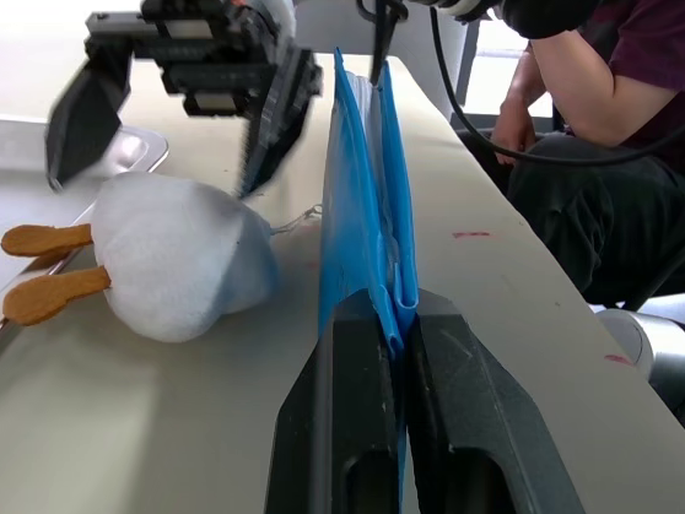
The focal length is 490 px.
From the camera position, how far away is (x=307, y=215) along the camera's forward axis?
0.854ft

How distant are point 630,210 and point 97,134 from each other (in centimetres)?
71.7

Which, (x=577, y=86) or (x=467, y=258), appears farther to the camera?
(x=577, y=86)

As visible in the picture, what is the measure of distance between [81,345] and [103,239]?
4.2 cm

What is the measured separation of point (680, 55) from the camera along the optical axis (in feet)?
2.073

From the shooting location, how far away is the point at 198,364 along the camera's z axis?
0.167 meters

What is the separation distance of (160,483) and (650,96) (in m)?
0.771

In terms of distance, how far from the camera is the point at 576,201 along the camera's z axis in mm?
673

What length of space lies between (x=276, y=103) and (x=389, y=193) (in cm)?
10.3

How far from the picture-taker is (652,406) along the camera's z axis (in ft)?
0.550

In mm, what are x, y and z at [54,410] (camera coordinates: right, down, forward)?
(-90, 48, 150)

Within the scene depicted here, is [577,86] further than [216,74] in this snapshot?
Yes

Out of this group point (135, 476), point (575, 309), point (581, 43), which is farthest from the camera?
point (581, 43)

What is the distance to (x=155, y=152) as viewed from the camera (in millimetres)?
267

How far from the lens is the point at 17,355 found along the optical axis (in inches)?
6.64

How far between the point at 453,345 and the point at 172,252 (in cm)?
11.5

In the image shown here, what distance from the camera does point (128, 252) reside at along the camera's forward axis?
0.515ft

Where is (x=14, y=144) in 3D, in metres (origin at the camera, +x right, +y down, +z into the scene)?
(-0.202, -0.070, 0.294)

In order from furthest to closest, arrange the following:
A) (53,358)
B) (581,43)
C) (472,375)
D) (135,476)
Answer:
1. (581,43)
2. (53,358)
3. (135,476)
4. (472,375)

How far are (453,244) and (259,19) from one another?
0.139 meters

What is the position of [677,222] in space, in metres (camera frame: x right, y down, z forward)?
(0.504, -0.052, 0.724)

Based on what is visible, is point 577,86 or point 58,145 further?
point 577,86

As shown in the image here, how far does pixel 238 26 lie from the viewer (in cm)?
18.9
